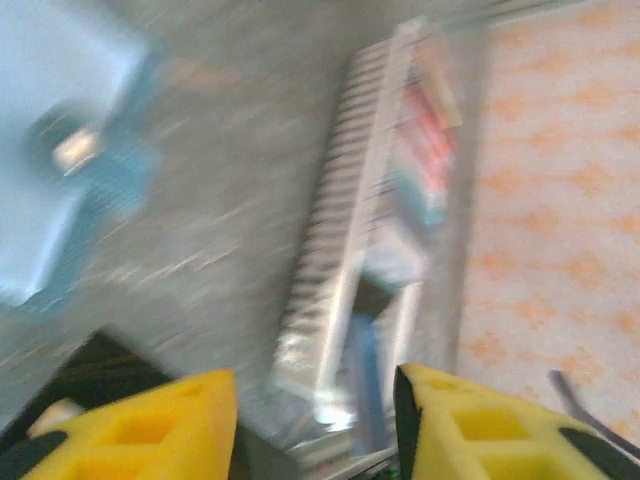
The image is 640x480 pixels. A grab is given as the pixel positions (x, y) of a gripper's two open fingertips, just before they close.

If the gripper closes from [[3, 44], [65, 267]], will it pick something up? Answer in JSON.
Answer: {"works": true}

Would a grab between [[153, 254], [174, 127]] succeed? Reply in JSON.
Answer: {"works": false, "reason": "misses"}

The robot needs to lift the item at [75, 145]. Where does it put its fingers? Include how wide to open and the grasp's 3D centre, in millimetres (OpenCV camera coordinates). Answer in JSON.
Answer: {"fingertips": [[61, 230], [101, 108]], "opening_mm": 44, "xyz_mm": [-77, -24, 130]}

